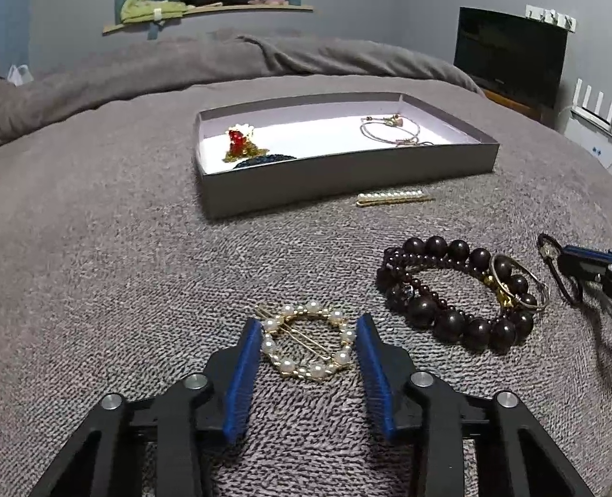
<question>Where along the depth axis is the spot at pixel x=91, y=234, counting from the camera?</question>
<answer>Looks like 7.3 inches.</answer>
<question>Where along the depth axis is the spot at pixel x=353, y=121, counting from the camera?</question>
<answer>Looks like 14.1 inches.</answer>
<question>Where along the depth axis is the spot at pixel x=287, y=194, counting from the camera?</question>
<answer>Looks like 8.1 inches.</answer>
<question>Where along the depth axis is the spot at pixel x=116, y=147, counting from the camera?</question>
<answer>Looks like 12.8 inches.</answer>
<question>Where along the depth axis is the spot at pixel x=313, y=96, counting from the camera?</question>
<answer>Looks like 13.6 inches.</answer>
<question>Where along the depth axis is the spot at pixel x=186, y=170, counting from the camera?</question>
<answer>Looks like 10.4 inches.</answer>
